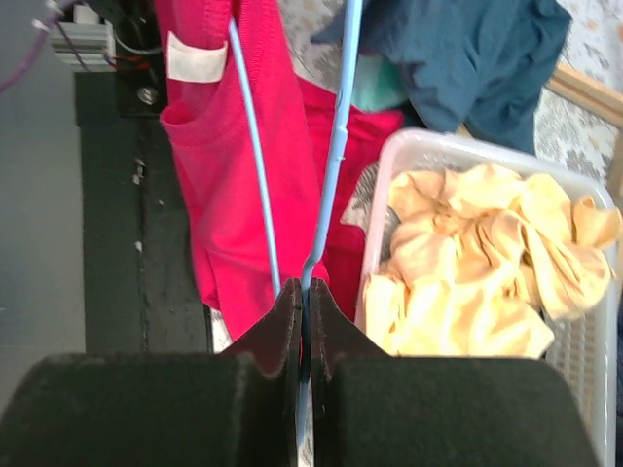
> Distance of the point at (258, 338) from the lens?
8.7 centimetres from the camera.
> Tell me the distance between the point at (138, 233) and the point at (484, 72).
roughly 42.7 centimetres
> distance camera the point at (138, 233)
40.5 centimetres, roughly.
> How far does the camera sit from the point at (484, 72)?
Its depth is about 43.6 centimetres.
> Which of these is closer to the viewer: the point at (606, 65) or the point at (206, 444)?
Should be the point at (206, 444).
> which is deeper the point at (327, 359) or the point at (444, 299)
Farther: the point at (444, 299)
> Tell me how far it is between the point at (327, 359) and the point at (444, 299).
Around 28.4 centimetres.
